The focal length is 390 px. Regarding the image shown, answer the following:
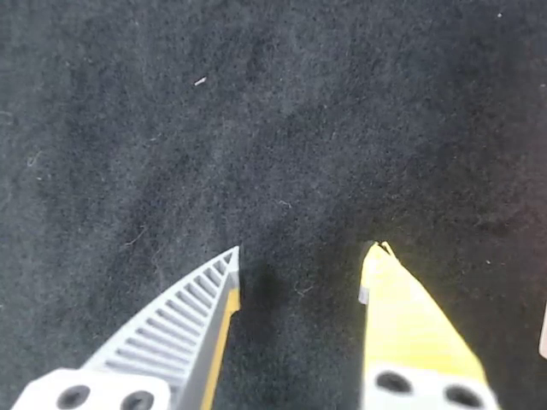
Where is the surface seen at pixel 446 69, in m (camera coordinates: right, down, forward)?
(0.062, -0.045, 0.134)

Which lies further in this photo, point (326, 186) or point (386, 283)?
point (326, 186)

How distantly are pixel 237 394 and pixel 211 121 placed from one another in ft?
0.314

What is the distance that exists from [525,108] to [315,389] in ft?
0.399

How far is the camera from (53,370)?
0.448 feet

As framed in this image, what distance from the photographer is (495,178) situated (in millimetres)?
135

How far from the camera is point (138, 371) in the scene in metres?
0.081

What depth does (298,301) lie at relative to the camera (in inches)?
5.36

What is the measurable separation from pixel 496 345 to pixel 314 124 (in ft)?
0.330

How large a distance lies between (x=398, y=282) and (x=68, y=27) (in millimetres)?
134

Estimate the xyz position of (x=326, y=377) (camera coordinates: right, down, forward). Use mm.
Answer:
(22, 62, 137)

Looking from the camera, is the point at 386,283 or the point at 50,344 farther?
the point at 50,344

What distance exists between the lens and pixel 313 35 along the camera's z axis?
13.3 centimetres

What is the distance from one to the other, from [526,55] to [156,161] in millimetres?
132

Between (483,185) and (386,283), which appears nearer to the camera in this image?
(386,283)

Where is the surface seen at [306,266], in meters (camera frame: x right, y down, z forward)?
(0.015, 0.023, 0.136)

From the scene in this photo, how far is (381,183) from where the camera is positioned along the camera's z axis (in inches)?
5.31

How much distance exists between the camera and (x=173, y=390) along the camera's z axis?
76mm

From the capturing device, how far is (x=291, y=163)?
135 mm

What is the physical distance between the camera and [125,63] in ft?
0.436
